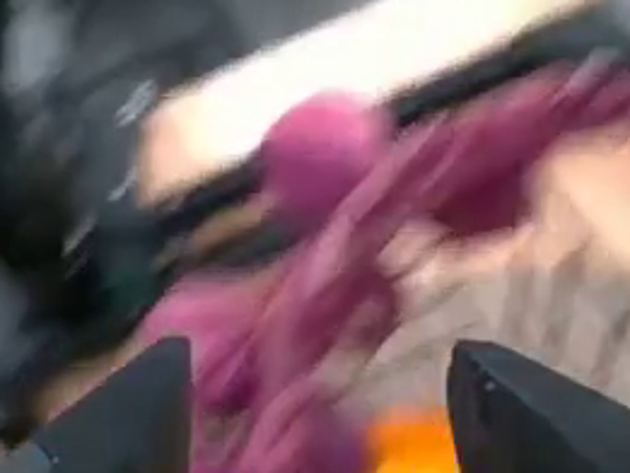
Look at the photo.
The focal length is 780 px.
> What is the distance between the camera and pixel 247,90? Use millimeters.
596 millimeters.
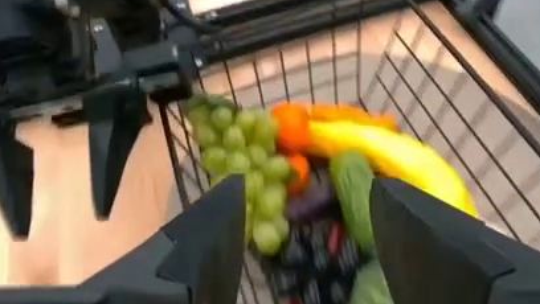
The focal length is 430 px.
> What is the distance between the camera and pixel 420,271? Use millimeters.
81 millimeters.
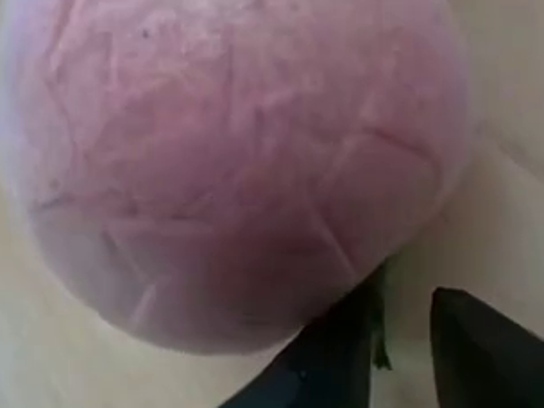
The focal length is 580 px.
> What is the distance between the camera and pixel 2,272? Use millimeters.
170 millimeters.
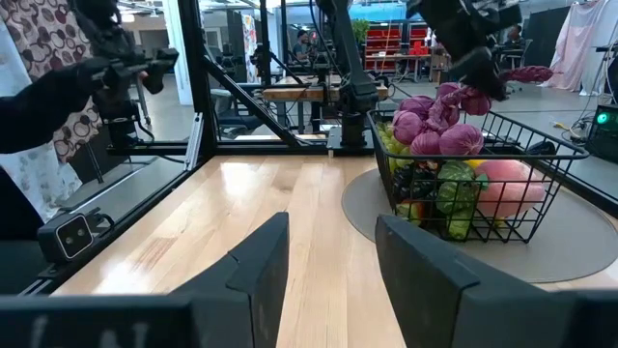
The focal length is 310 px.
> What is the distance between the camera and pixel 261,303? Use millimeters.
66 millimeters.
